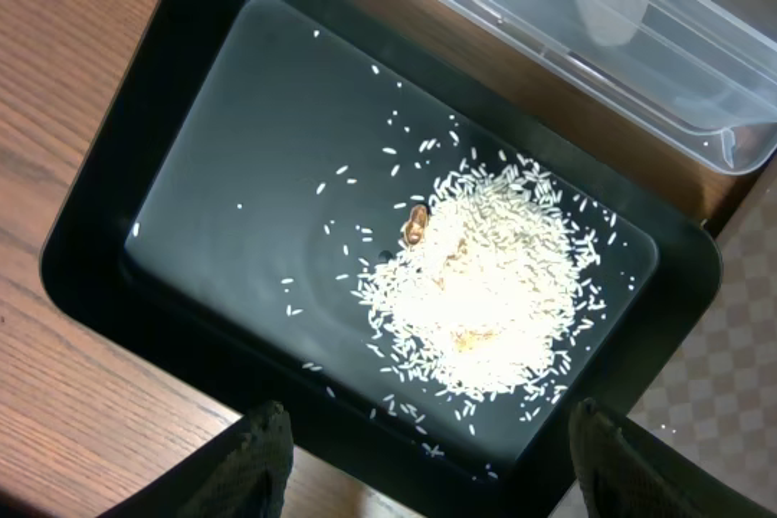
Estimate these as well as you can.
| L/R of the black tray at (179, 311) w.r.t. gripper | left |
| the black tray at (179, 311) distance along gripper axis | 145 mm |
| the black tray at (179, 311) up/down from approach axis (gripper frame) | 65 mm down |
